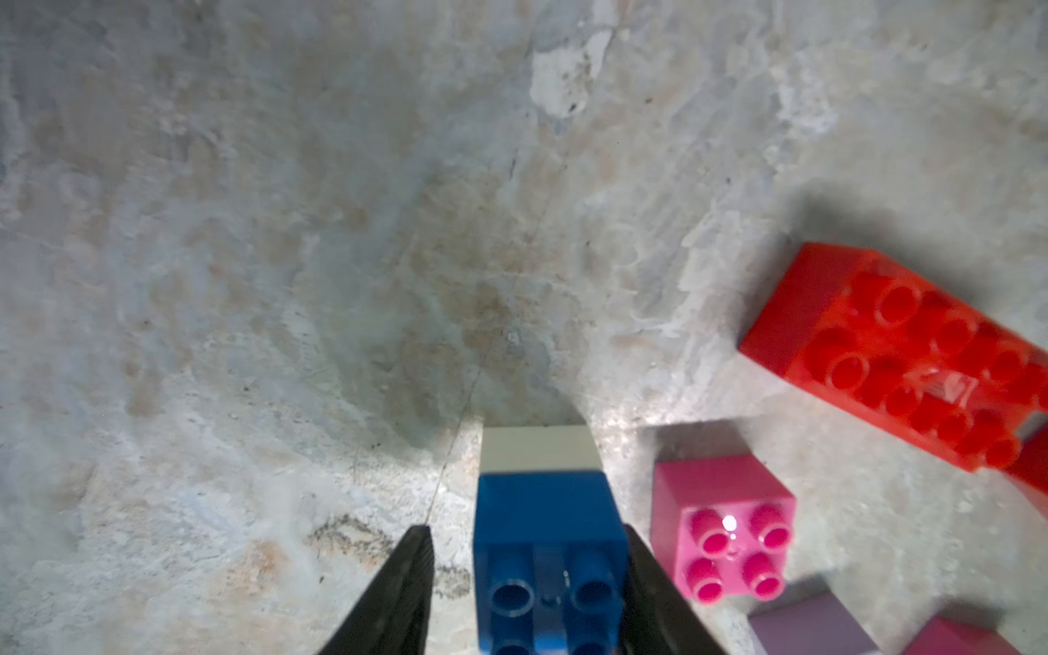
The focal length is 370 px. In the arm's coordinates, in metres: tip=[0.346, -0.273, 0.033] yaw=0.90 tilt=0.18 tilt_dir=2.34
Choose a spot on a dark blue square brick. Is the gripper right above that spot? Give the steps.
Dark blue square brick: pixel (545, 527)
Spot straight below the gripper: (517, 541)
Gap right in the image ≈ 0.007 m
Gap up in the image ≈ 0.014 m
Image right, in the arm's axes = (cos(yaw), sin(yaw)) = (cos(0.90), sin(0.90)) = (0.622, 0.783)
Image up, in the arm's axes = (-sin(yaw), cos(yaw)) = (-0.783, 0.622)
Move = gap right * image right + gap up * image up = 0.007 * (0.622, 0.783) + 0.014 * (-0.783, 0.622) = (-0.007, 0.014) m
Target = tip + move = (0.346, -0.273) + (-0.007, 0.014) = (0.339, -0.259) m
Distance to move = sqrt((-0.007)^2 + 0.014^2) = 0.016 m
Lined up (within 0.02 m)? 0.016 < 0.02, so yes
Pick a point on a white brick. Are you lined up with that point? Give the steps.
White brick: pixel (535, 448)
Spot straight below the gripper: (517, 541)
Gap right in the image ≈ 0.006 m
Gap up in the image ≈ 0.017 m
Image right, in the arm's axes = (cos(yaw), sin(yaw)) = (cos(0.90), sin(0.90)) = (0.622, 0.783)
Image up, in the arm's axes = (-sin(yaw), cos(yaw)) = (-0.783, 0.622)
Move = gap right * image right + gap up * image up = 0.006 * (0.622, 0.783) + 0.017 * (-0.783, 0.622) = (-0.010, 0.015) m
Target = tip + move = (0.346, -0.273) + (-0.010, 0.015) = (0.336, -0.258) m
Distance to move = sqrt((-0.010)^2 + 0.015^2) = 0.018 m
Lined up (within 0.02 m)? 0.018 < 0.02, so yes
